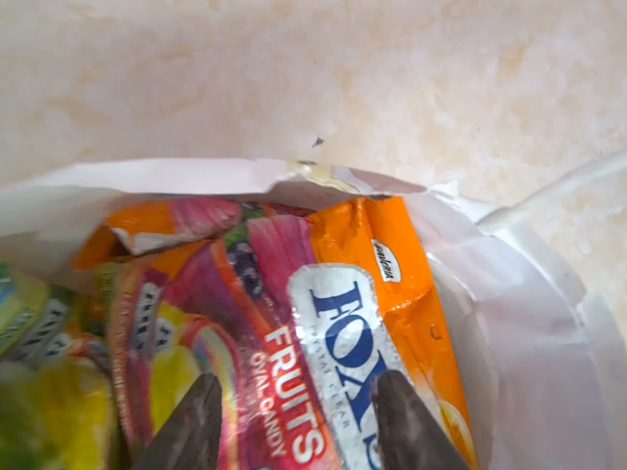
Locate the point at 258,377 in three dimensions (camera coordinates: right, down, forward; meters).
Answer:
(-0.019, 0.045, 0.127)

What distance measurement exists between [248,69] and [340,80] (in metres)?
0.098

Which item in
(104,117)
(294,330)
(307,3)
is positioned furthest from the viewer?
(307,3)

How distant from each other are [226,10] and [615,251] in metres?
0.474

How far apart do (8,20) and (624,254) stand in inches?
26.51

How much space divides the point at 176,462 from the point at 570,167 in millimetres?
458

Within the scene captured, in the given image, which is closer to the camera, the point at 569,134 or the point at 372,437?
the point at 372,437

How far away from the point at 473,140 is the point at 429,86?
2.82 inches

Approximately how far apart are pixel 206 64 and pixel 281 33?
0.284 ft

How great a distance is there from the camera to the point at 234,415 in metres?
0.125

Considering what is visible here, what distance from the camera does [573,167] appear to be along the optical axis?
39.6cm

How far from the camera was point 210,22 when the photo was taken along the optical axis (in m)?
0.356

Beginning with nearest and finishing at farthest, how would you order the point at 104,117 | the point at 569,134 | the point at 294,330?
the point at 294,330 < the point at 104,117 < the point at 569,134

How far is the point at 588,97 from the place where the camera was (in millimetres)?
407

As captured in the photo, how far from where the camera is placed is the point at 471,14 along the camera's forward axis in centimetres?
39.8

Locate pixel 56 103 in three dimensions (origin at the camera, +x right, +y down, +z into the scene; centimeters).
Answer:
(-25.3, -12.2, 32.7)

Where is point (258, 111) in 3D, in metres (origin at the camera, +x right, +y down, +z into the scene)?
(-0.057, -0.120, 0.354)

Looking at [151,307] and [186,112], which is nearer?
[151,307]

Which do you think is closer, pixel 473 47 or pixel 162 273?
pixel 162 273

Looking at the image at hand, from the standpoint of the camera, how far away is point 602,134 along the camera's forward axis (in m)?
0.405

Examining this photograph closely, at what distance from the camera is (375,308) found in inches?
5.30

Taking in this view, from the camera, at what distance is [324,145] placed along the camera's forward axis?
14.19 inches

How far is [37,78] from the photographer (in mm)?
326
